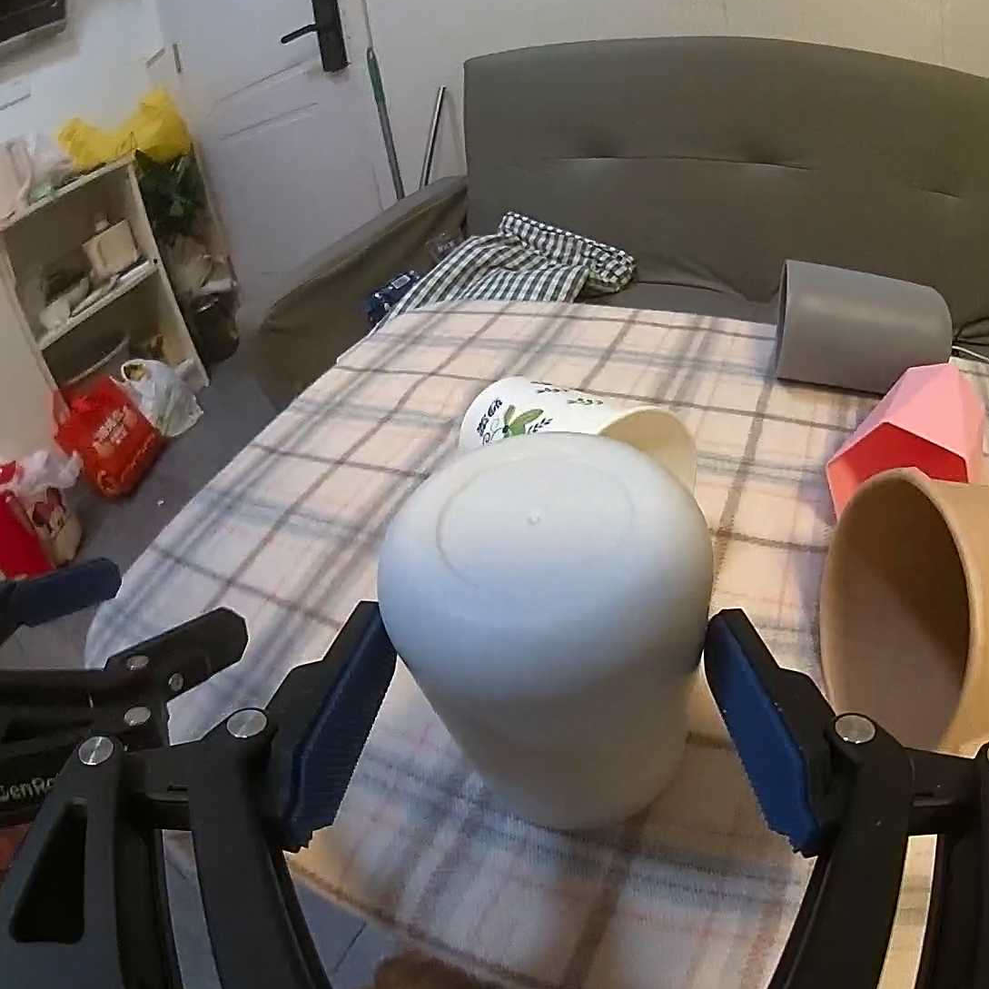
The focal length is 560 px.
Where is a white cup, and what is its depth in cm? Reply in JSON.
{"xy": [509, 409], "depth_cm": 21.7}
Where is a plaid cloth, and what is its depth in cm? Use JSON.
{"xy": [655, 921], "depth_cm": 11.5}
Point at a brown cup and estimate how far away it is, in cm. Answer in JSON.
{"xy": [978, 621], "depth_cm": 9.6}
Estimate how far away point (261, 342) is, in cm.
72.8
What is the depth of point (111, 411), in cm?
110.9
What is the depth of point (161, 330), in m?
1.467
